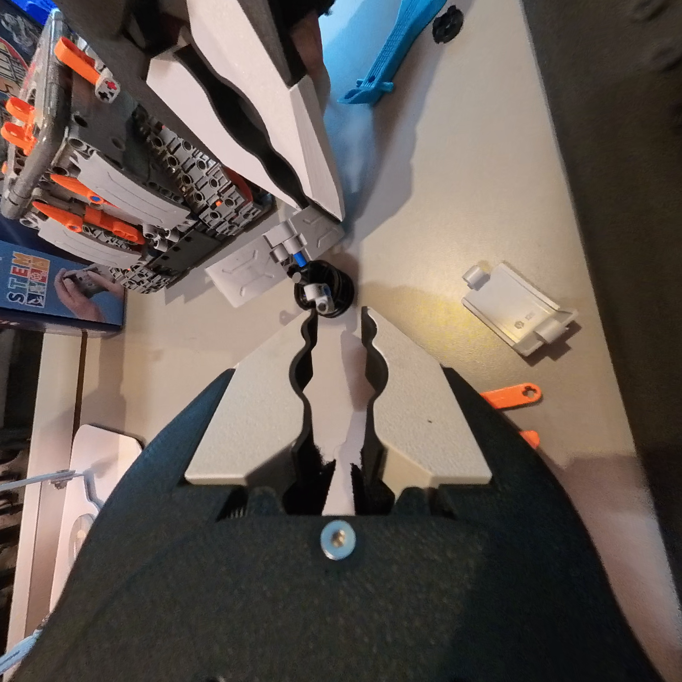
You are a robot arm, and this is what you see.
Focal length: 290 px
depth to the point at [51, 69] (centimeters): 15
the point at [11, 26] z-depth (centimeters): 28
the point at [340, 487] vs the point at [619, 485] farther: point at [340, 487]
the point at [385, 394] observed depth (centimeters): 8
